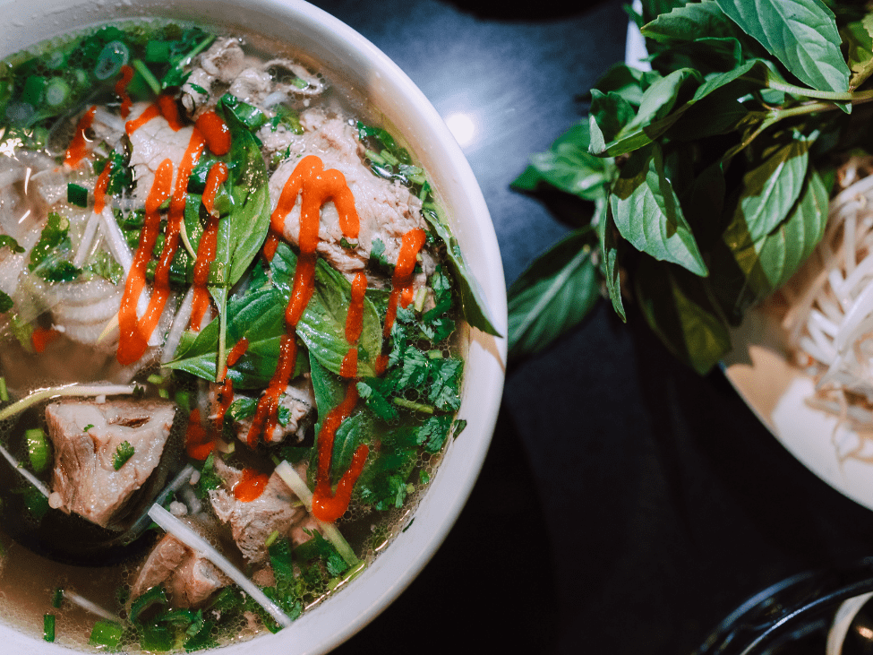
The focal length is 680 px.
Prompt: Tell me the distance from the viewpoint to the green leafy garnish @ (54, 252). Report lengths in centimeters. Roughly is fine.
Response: Approx. 19 centimeters.

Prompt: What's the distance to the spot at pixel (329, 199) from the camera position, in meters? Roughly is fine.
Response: Approx. 0.19 meters.

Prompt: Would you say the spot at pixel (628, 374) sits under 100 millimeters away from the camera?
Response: No.

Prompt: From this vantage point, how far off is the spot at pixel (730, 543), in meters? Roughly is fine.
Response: Approx. 0.26 meters.

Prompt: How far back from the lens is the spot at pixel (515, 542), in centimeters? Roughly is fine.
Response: Approx. 25 centimeters.

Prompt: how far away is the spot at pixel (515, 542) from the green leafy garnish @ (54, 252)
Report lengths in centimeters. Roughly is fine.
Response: Approx. 18 centimeters.

